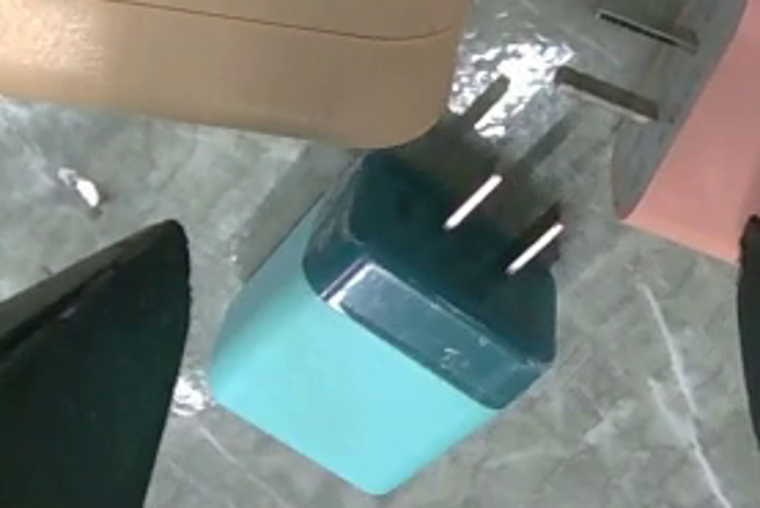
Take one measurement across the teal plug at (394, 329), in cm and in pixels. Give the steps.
Actual span ~ 4.9 cm
Opposite edges: (303, 452), (480, 215)
Apparent span = sqrt((480 - 303)**2 + (452 - 215)**2) = 296 px
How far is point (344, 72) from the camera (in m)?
0.109
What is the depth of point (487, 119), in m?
0.176
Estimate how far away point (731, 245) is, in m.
0.150
